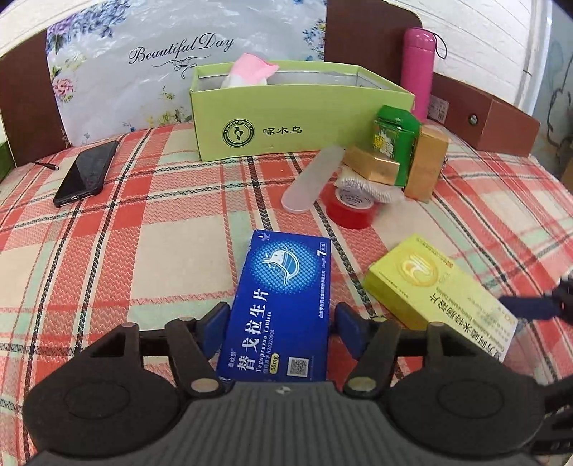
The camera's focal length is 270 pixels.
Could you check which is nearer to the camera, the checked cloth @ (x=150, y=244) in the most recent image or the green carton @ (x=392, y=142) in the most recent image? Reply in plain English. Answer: The checked cloth is closest.
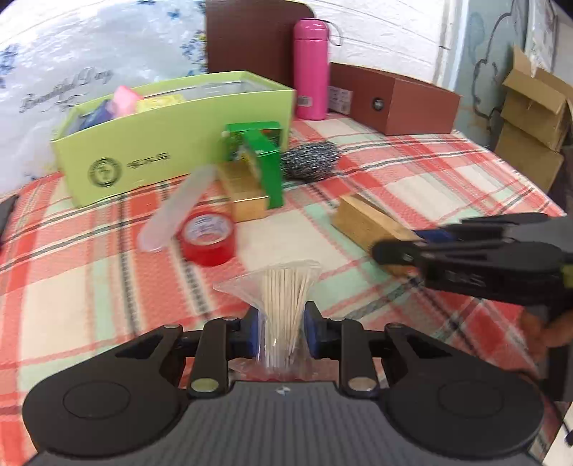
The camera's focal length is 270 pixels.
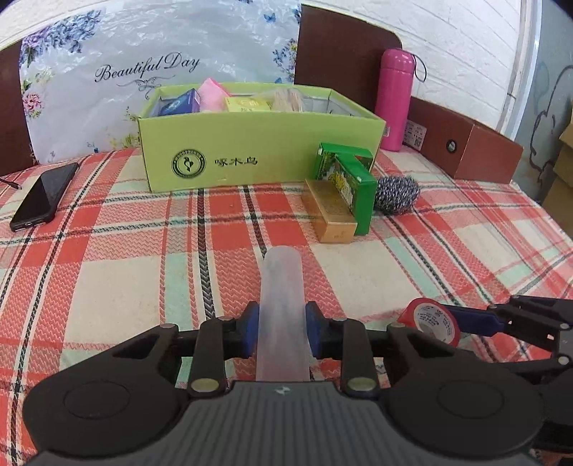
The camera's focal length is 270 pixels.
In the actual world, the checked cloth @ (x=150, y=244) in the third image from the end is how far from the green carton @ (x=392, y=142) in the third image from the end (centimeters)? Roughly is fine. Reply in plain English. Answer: roughly 25 cm
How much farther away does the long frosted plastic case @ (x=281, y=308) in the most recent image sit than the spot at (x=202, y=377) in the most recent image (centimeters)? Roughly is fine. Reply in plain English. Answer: About 8 cm further away.
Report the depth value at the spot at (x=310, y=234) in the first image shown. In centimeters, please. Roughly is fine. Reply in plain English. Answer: About 22 cm from the camera.
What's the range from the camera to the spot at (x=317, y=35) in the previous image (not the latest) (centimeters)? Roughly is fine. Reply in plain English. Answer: Maybe 35 cm.
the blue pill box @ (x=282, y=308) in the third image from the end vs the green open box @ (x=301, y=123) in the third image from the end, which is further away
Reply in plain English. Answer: Looks like the green open box.
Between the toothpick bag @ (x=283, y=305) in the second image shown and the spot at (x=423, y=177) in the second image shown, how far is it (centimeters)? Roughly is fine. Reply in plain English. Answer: Straight line: 31 cm.
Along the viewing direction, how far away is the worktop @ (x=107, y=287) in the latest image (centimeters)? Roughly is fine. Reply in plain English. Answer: Its depth is about 17 cm.
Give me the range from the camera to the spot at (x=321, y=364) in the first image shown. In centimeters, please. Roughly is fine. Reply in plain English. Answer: About 12 cm.
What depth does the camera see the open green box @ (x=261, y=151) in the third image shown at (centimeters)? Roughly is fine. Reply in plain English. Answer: Estimated at 27 cm.
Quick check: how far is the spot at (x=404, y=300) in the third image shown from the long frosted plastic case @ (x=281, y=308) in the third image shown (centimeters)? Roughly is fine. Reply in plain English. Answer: 11 cm
